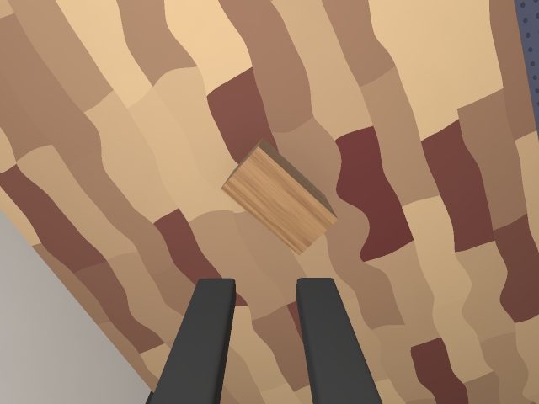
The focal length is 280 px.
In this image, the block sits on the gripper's right.
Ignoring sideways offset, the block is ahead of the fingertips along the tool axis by 0.115 meters.
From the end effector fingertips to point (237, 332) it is 0.267 meters.
